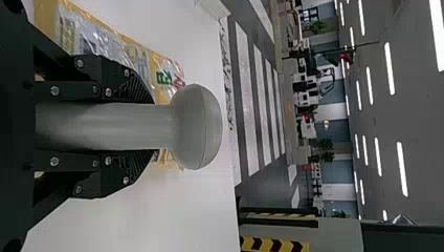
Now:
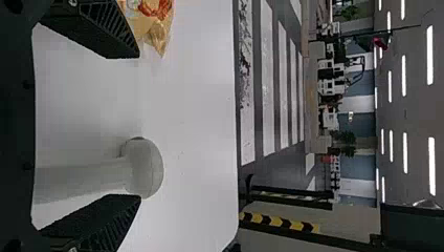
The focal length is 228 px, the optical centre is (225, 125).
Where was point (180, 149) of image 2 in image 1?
[197, 233]
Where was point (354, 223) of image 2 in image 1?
[339, 236]
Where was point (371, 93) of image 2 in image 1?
[343, 101]
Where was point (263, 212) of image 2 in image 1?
[254, 235]
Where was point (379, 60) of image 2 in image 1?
[347, 71]
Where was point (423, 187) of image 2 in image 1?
[397, 188]
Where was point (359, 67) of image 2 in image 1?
[330, 78]
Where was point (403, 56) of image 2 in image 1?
[367, 67]
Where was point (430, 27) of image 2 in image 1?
[387, 44]
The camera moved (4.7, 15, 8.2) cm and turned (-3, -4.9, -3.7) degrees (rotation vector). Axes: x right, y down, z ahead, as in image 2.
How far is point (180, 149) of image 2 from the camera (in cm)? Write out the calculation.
Match in image 1: (197, 233)
Lens distortion: small
With the camera's turn undone = (197, 233) rotated by (3, 4.9, 3.7) degrees = (211, 217)
Shift in y = 217 - 149 = 68 px
Pixels from centre = 217 - 125 = 92 px
Depth = (focal length × move down - pixels from centre × move ahead) / shift = (228 × 15 - 92 × 8.2) / 68 = (3420 - 754.4) / 68 = 2665.6 / 68 = 39.2 cm
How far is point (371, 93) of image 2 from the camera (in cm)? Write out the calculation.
Match in image 1: (343, 101)
Lens distortion: small
With the camera's turn undone = (343, 101) rotated by (3, 4.9, 3.7) degrees = (372, 96)
Shift in y = 96 - 93 = 3 px, too small to triangulate
Estimated depth ≈ 1288.1 cm
